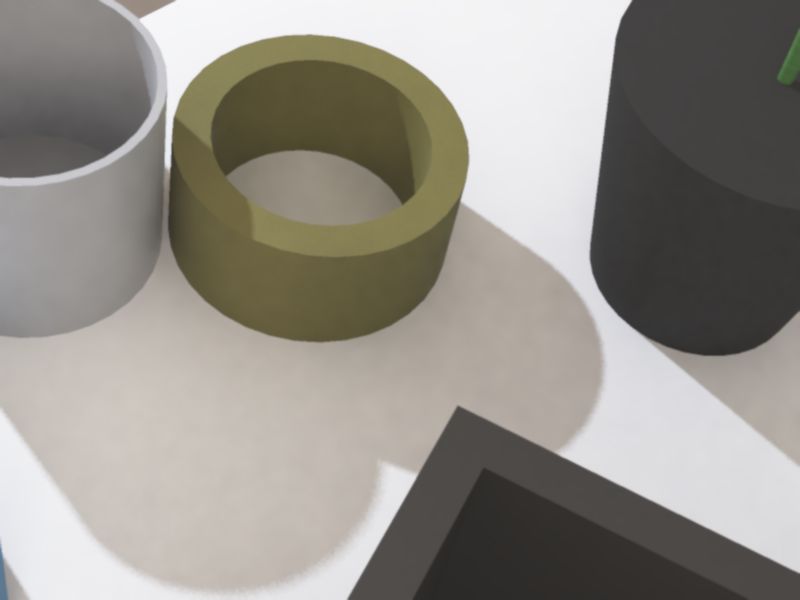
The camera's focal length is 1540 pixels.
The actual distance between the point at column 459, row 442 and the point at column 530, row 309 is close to one hundred eighty-seven millimetres.
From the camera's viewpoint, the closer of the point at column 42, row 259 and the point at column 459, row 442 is the point at column 459, row 442.
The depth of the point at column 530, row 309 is five hundred fifty-six millimetres.
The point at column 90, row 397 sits five hundred seven millimetres from the camera.
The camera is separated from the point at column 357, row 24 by six hundred thirty-two millimetres.
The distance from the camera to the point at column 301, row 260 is four hundred ninety-seven millimetres.
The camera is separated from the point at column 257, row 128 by five hundred sixty-six millimetres.
